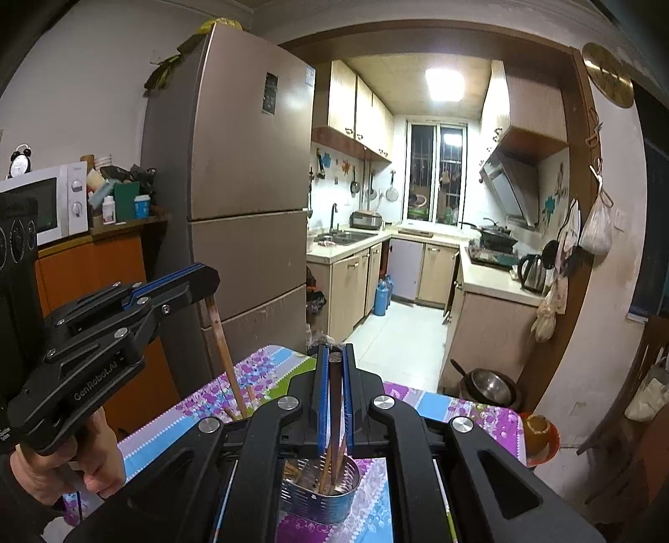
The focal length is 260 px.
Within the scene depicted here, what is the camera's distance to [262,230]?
34.97 inches

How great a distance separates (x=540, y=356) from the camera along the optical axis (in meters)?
1.00

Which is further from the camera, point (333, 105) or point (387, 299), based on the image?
point (387, 299)

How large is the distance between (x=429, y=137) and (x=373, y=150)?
3.578 ft

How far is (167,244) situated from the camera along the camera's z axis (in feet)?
2.56

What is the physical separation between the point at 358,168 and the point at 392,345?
6.927 ft

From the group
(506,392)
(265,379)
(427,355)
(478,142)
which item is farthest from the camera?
(478,142)

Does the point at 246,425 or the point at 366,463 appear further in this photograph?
the point at 366,463

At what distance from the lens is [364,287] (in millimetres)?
2235

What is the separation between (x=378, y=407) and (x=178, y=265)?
87.3 cm

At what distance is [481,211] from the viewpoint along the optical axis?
102.64 inches

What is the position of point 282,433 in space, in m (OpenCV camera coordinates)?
(-0.016, 0.046, 0.069)

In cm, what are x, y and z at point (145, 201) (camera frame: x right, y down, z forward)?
(-61.9, -27.3, 65.1)

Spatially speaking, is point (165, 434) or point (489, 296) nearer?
point (165, 434)

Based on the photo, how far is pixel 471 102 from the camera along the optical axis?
1827 millimetres

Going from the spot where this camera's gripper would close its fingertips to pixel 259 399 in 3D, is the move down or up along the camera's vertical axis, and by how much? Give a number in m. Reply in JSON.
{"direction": "down", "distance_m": 0.234}

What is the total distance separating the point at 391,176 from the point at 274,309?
2628 millimetres

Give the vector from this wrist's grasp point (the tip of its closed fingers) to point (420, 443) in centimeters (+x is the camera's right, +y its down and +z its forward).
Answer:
(2.4, 0.9, -6.9)

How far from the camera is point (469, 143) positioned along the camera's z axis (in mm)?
2492

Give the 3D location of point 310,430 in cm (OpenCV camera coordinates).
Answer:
(-0.7, 4.5, 7.1)

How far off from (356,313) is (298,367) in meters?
1.51

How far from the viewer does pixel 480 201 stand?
2597 mm

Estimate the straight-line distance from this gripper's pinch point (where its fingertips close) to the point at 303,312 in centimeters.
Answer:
112.3

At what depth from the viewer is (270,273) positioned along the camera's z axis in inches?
38.43

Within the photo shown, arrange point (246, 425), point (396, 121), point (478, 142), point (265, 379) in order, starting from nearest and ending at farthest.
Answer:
point (246, 425)
point (265, 379)
point (478, 142)
point (396, 121)

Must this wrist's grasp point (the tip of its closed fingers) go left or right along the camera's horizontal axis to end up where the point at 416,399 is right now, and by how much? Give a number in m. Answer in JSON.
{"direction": "right", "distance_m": 0.203}

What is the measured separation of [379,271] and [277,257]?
1.80 meters
